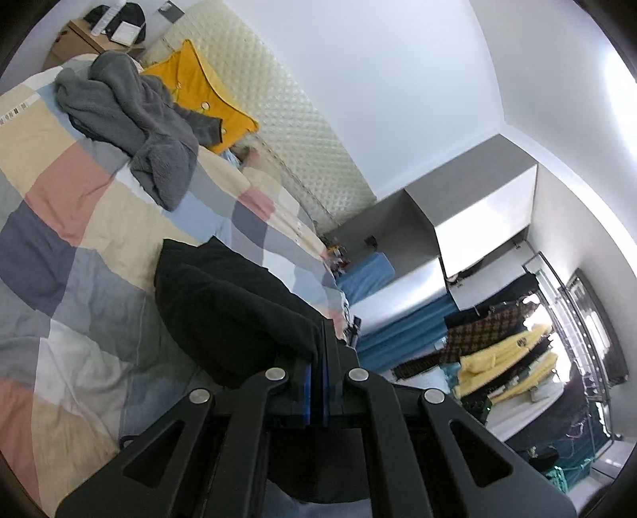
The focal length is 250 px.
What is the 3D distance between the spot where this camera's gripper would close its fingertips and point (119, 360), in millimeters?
343

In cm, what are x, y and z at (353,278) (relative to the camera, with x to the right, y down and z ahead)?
(25.0, 9.5, 160.0)

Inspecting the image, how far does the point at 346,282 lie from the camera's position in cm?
161.9

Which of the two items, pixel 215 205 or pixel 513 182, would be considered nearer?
pixel 215 205

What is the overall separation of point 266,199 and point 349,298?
1.00 metres

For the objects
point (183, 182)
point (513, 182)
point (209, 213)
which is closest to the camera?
point (183, 182)

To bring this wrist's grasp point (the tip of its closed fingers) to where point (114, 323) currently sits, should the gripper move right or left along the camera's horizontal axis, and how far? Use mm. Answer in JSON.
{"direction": "left", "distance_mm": 306}

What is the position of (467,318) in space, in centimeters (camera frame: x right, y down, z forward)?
(112.6, 40.1, 153.4)

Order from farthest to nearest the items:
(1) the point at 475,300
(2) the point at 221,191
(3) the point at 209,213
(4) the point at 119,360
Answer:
1. (1) the point at 475,300
2. (2) the point at 221,191
3. (3) the point at 209,213
4. (4) the point at 119,360

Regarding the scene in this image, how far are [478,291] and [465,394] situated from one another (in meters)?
1.31

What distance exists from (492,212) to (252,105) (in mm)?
1675

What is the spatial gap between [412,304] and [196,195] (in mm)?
2049

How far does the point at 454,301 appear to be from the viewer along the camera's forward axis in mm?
2066

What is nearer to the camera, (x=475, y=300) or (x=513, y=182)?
(x=513, y=182)

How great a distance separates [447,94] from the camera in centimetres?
120.8

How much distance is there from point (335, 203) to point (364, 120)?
0.60 m

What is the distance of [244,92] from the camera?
3.201ft

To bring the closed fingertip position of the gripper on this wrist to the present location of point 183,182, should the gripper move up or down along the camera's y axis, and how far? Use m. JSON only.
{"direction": "up", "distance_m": 0.268}

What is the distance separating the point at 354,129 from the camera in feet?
4.44

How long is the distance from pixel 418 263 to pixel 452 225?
43.3 centimetres

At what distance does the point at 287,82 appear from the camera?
1.00m

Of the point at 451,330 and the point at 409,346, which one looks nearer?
the point at 451,330

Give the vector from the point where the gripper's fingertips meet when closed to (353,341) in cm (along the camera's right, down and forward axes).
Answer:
(26.3, 49.6, 147.8)

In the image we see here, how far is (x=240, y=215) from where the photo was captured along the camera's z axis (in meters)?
0.90

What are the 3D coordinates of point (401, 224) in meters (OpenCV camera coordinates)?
(0.724, -0.330, 1.958)

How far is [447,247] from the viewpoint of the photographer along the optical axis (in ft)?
5.20

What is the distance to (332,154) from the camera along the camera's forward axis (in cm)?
137.6
